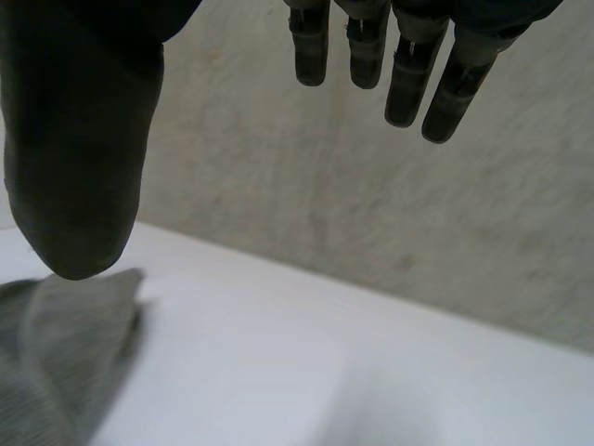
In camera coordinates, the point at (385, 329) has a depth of 58.0 cm.
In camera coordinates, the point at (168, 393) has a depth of 40.0 cm.
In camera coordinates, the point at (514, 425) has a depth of 42.9 cm.
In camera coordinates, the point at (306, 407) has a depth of 41.0 cm.
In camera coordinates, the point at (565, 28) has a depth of 52.8 cm.
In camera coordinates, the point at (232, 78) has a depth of 75.3 cm.
